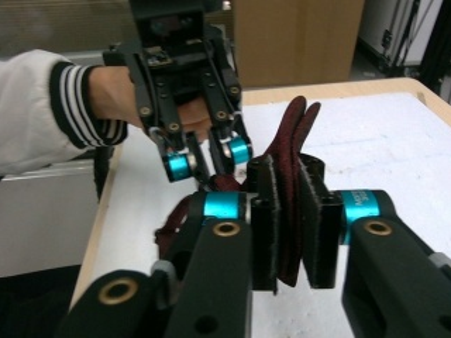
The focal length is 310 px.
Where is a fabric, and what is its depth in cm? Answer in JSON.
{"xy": [26, 126], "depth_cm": 28.5}
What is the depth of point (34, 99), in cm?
27.4
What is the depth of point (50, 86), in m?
0.273
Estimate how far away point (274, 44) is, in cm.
174.1
